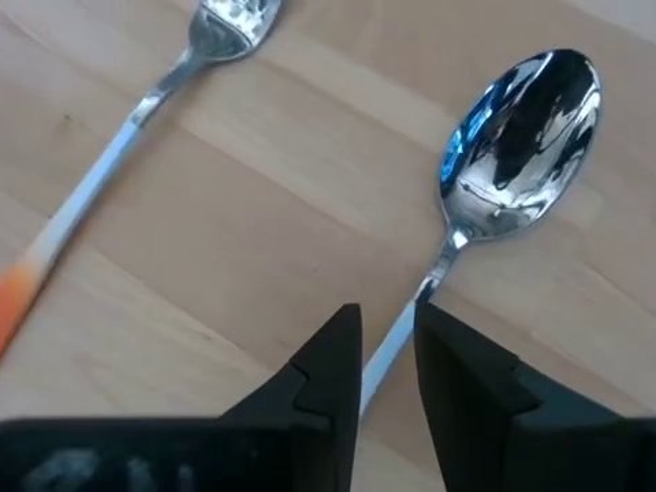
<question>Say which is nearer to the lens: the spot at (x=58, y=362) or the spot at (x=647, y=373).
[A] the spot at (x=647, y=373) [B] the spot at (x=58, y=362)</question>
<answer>A</answer>
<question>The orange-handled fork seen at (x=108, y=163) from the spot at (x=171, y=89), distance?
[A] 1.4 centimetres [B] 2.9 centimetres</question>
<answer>B</answer>
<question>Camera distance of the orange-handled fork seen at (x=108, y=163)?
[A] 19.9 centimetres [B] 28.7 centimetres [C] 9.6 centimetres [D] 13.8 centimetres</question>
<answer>D</answer>
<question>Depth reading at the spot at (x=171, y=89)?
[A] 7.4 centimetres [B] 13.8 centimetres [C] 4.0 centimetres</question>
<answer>B</answer>
